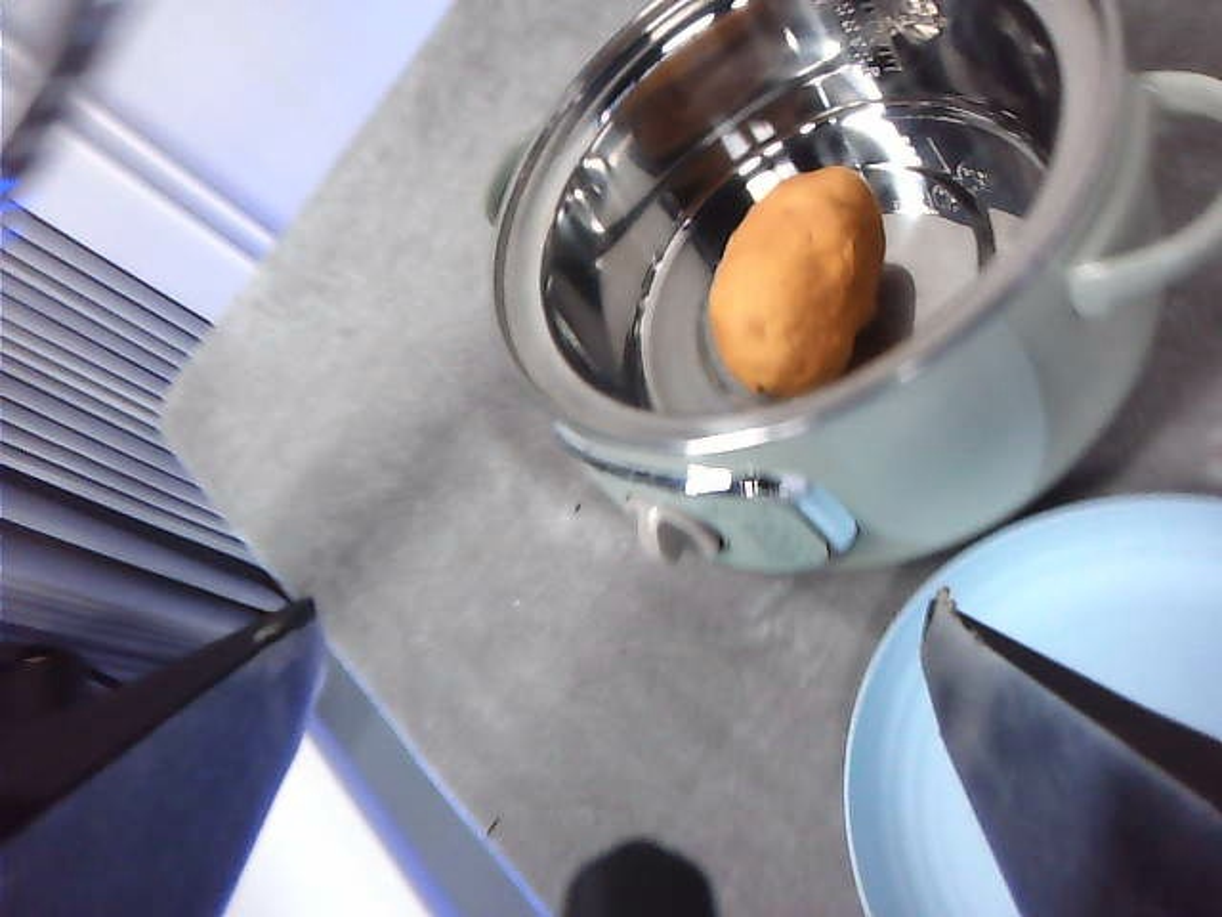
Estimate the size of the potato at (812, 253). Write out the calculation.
True size ≈ 9.2 cm
Endpoints: (746, 387), (854, 172)
Size in the image = sqrt((854 - 746)^2 + (387 - 172)^2) = 241 px
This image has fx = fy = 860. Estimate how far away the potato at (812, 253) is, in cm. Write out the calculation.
Depth = focal length * true size / size in the image = 860 * 9.2 / 241 = 32.8 cm
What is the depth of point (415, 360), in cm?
59.7
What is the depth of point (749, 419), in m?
0.266
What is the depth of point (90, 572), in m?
1.407
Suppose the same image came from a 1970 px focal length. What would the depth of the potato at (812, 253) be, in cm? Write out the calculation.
Depth = focal length * true size / size in the image = 1970 * 9.2 / 241 = 75.2 cm
